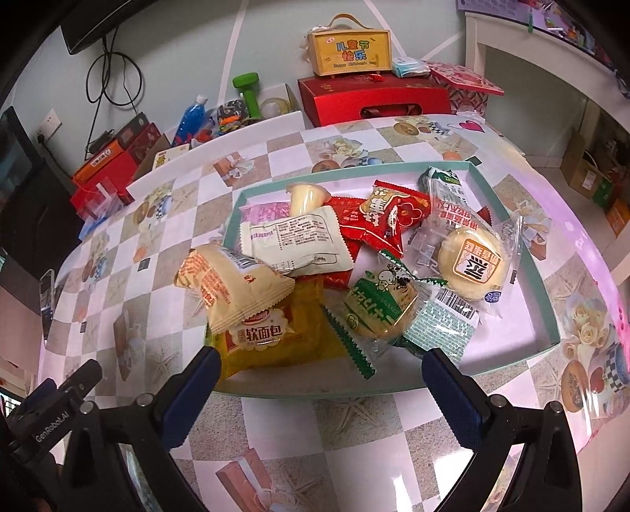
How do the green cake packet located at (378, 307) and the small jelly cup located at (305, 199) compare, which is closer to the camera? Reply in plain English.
It's the green cake packet.
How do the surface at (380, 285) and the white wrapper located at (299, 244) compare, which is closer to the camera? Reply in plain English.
It's the surface at (380, 285).
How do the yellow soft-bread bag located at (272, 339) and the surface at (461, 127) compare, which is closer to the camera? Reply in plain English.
It's the yellow soft-bread bag located at (272, 339).
